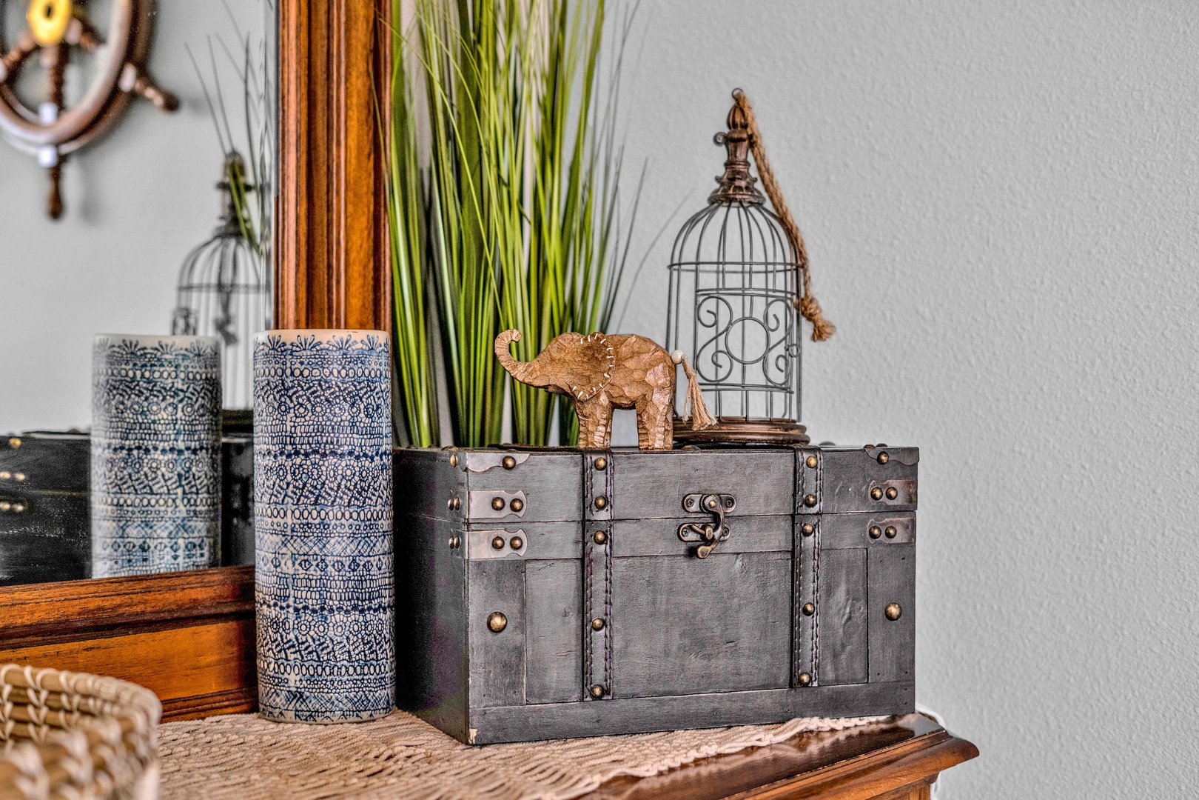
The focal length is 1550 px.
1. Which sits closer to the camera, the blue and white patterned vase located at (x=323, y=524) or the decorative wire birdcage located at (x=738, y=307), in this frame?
the blue and white patterned vase
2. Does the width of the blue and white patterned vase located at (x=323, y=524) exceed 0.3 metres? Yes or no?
no
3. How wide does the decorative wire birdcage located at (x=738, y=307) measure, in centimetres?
12.2 centimetres
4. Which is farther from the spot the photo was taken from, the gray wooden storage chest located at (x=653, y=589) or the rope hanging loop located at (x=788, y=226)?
the rope hanging loop
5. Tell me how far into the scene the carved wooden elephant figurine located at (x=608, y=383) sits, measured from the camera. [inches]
47.1 inches
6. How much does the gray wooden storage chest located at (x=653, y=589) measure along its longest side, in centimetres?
38.3 centimetres
